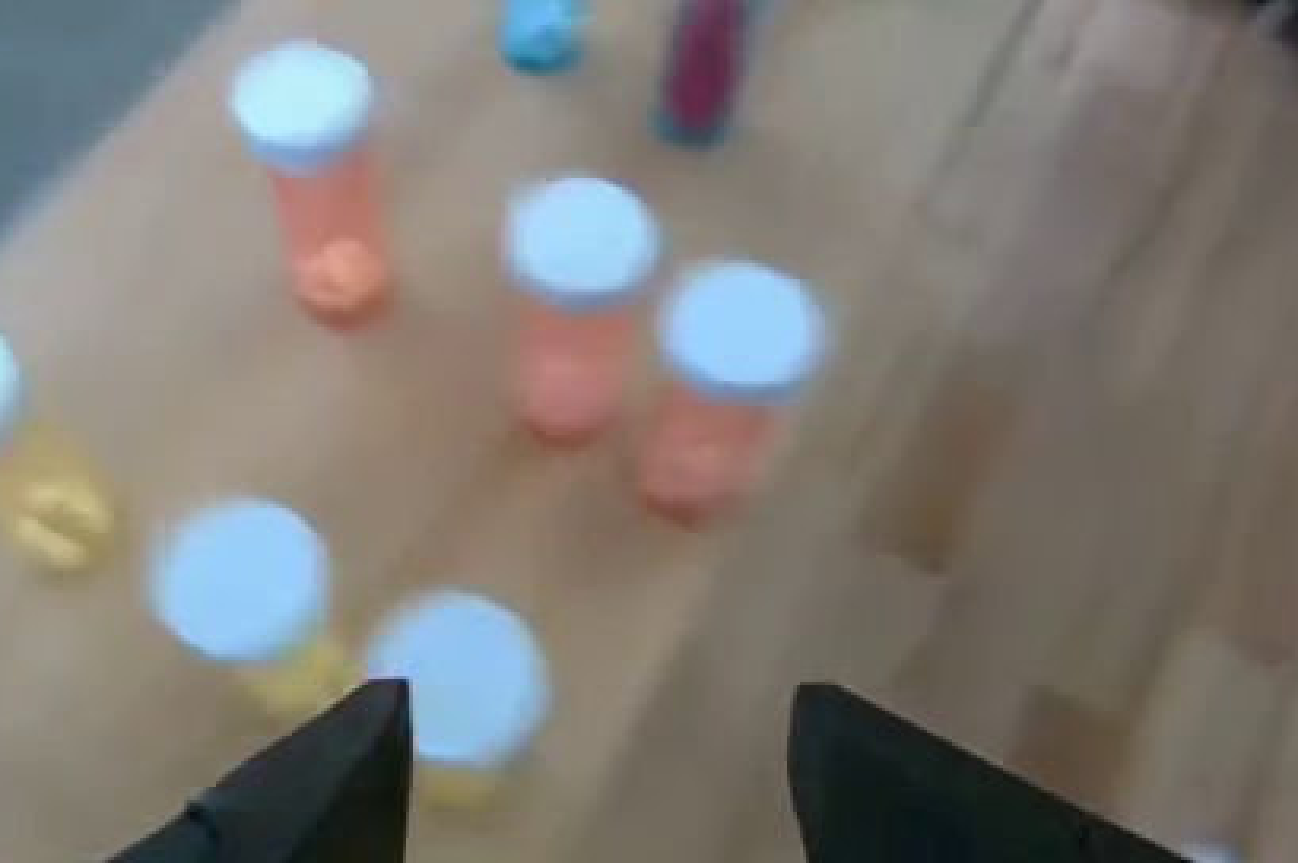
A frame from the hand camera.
[request] One statement says the small bottle at pixel (306, 84) is right of the image centre; another says it is left. Which should be accepted, the first or the second?
[reply] the second
[request] To slide the small bottle at pixel (306, 84) away from the centre of the photo, which side of it should you push on, right or left?
[reply] right
[request] If a banner gradually covered the image from the bottom up, which of the white cap at pixel (242, 563) or the small bottle at pixel (306, 84) would be hidden first?
[reply] the white cap
[request] A person stands in front of the camera, facing it. Which of their hands, left or right, is nearer to the white cap at pixel (242, 563)?
[reply] right
